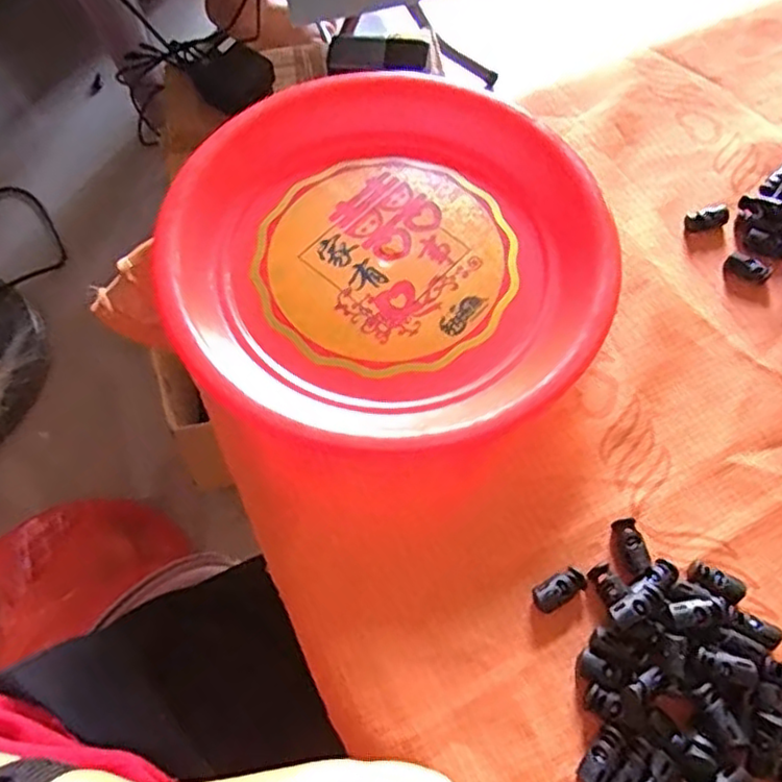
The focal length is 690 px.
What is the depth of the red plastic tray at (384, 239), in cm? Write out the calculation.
Edge pixels: (151, 263), (620, 263)
Actual size ≈ 28.1 cm
Apparent size = 620 - 151 = 469 px
Distance from the camera = focal length * actual size / apparent size = 690 * 28.1 / 469 = 41.3 cm
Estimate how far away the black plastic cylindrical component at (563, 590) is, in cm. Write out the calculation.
Edge pixels: (534, 606), (583, 573)
Actual size ≈ 3.0 cm
Apparent size = sqrt((583 - 534)^2 + (606 - 573)^2) = 59 px
Distance from the camera = focal length * actual size / apparent size = 690 * 3.0 / 59 = 35.1 cm
